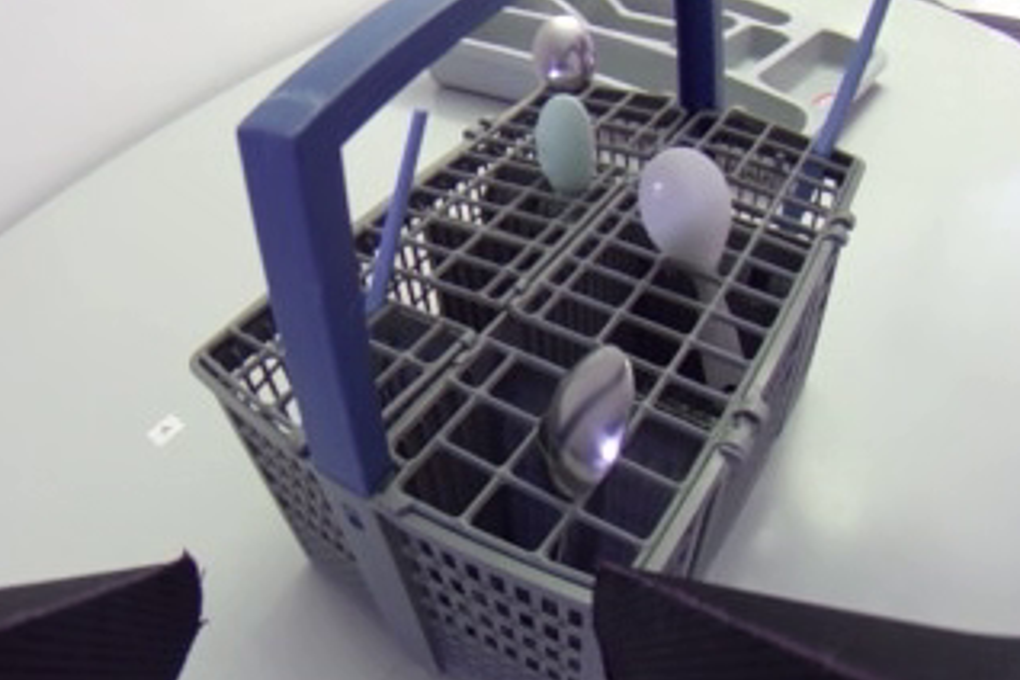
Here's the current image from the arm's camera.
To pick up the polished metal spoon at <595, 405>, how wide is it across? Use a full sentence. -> Width-wise, the polished metal spoon at <595, 405> comes in at 18 millimetres.
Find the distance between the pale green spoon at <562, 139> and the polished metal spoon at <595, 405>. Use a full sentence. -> From the pale green spoon at <562, 139> to the polished metal spoon at <595, 405> it is 114 millimetres.
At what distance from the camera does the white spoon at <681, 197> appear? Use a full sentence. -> The distance between the lens and the white spoon at <681, 197> is 186 millimetres.
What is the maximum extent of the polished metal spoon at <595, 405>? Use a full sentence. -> Tip to tip, the polished metal spoon at <595, 405> measures about 34 millimetres.
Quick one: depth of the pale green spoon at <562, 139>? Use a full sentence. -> Looking through the camera, the pale green spoon at <562, 139> is about 228 millimetres away.
